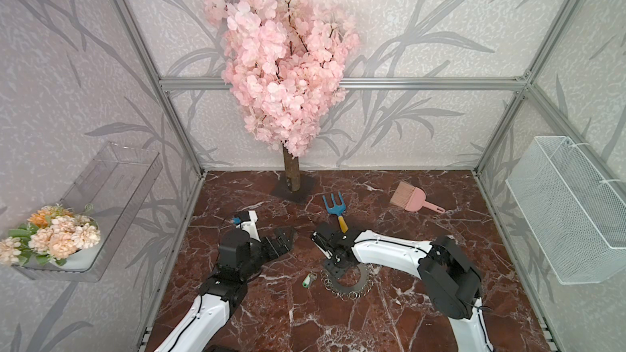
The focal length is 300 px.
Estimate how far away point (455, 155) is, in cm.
123.2
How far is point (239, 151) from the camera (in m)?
1.203
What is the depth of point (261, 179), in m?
1.211
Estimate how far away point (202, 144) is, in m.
1.168
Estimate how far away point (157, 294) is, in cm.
94.4
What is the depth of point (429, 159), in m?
1.250
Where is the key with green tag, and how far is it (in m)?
(311, 276), 0.930 m
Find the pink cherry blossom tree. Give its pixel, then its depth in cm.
(285, 75), 76.1 cm
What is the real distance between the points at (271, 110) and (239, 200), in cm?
53.3
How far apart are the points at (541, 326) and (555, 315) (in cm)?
7.7
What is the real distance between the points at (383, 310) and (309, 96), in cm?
63.6
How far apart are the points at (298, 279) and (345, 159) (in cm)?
55.0
